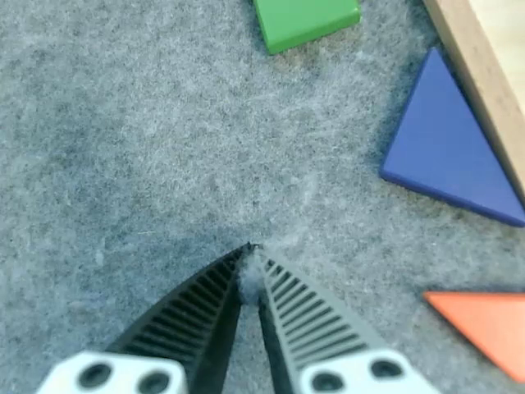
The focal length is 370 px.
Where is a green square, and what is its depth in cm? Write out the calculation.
Location: (303, 21)
Endpoints: (260, 27), (346, 27)
Size in the image = 346 - 260 = 86 px
Physical size ≈ 3.1 cm
Distance from the camera = focal length × physical size / size in the image = 370 × 3.1 / 86 = 13.3 cm
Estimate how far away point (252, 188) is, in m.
0.137
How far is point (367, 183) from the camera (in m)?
0.130
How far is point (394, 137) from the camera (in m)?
0.121
